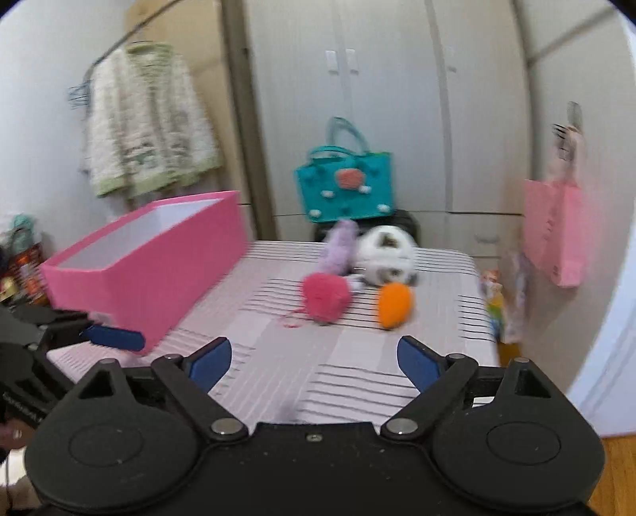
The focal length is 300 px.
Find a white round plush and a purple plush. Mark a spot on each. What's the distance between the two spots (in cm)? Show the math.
White round plush: pixel (385, 253), depth: about 32.5 cm
Purple plush: pixel (336, 258), depth: about 35.3 cm
Gap in the image plane: about 5.3 cm
Depth gap = 35.3 - 32.5 = 2.8 cm
Total distance = sqrt(gap in the image plane^2 + depth gap^2) = sqrt(5.3^2 + 2.8^2) = 6.0 cm
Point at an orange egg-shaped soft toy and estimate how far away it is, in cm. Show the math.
Position in the image: (396, 296)
Edges: (395, 282), (395, 327)
Size in pixels = 327 - 282 = 45 px
Physical size: about 4.5 cm
Distance from the camera = focal length * physical size / size in pixels = 300 * 4.5 / 45 = 30.0 cm
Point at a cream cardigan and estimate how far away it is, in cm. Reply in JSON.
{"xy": [151, 138], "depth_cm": 91.3}
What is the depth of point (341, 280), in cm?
32.1
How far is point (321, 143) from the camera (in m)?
1.04
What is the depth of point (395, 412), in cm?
20.3
